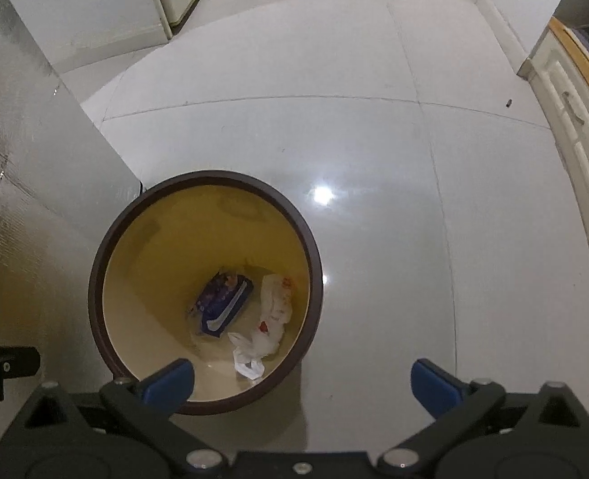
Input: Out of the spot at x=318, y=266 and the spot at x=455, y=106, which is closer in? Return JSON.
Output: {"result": "spot at x=318, y=266"}
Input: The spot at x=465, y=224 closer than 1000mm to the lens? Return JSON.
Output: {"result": true}
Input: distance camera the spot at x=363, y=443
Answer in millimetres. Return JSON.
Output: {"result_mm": 473}
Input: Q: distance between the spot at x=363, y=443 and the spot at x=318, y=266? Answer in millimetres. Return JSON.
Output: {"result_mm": 360}
